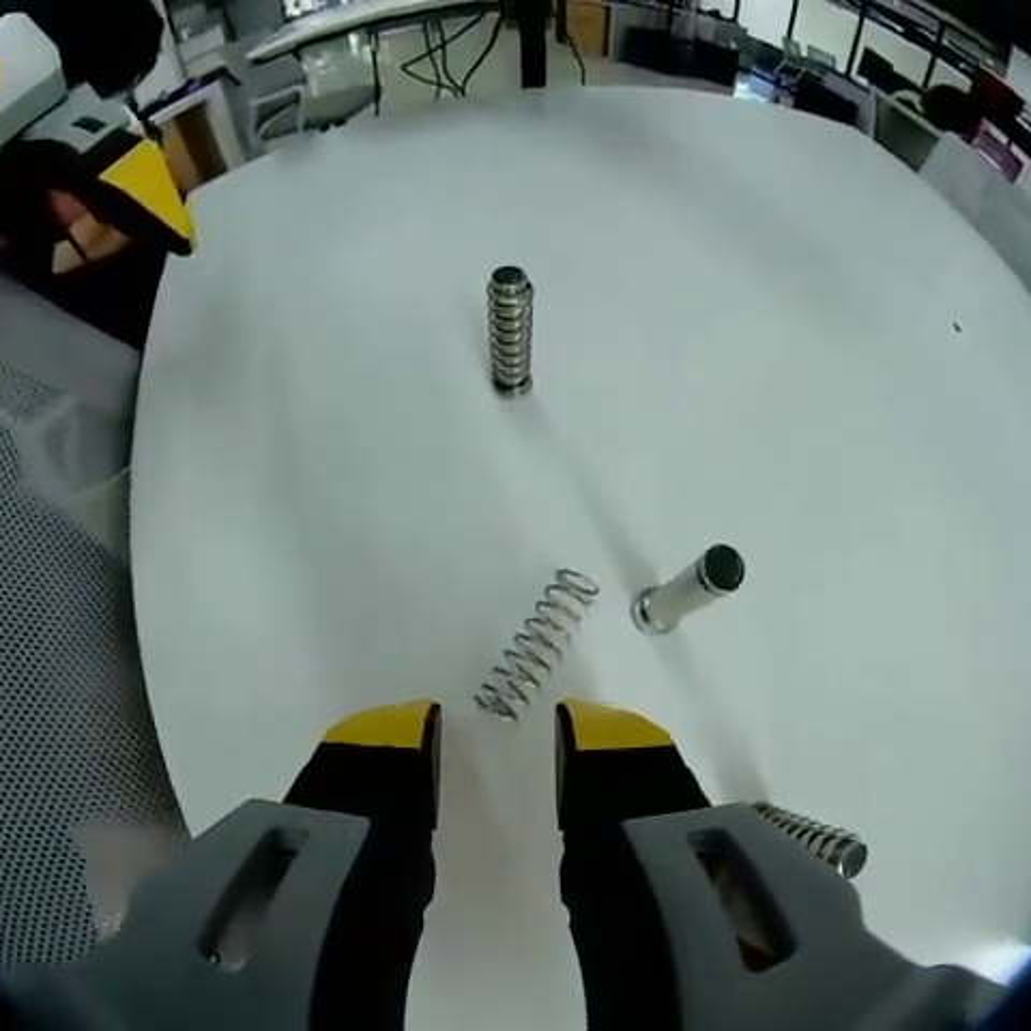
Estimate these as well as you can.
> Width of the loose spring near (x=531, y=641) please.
The width across the loose spring near (x=531, y=641) works out to 18 millimeters.
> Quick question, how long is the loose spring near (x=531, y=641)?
Measured along its longest side, the loose spring near (x=531, y=641) is about 55 millimeters.
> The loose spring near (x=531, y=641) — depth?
From where the picture was taken, the loose spring near (x=531, y=641) is about 142 millimeters away.
